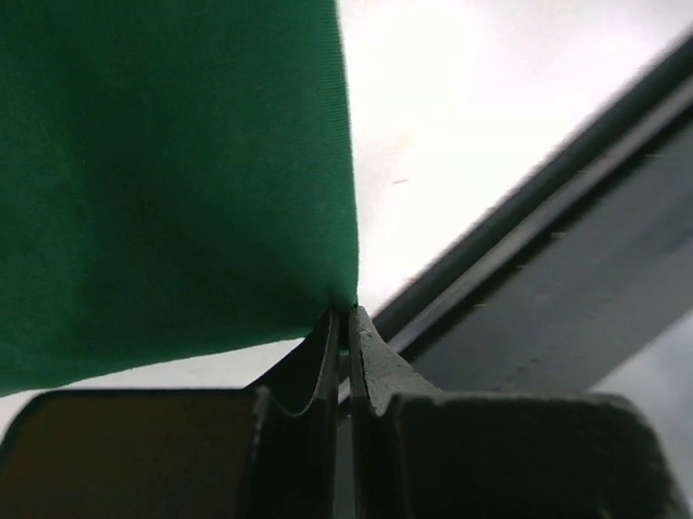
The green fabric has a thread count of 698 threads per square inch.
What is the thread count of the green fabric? The green fabric has a thread count of 698 threads per square inch.
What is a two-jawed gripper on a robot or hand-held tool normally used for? It is normally used to grasp, hold and move objects.
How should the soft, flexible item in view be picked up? Pinch a corner and lift gently.
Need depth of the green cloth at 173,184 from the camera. It's about 13.1 cm away.
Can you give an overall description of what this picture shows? A dark two-jawed gripper reaches in from the bottom, with its tips at the corner of a green cloth. The cloth lies over a bright white surface. A dark diagonal strip with a lighter line along it runs across the right side, and it looks blurry.
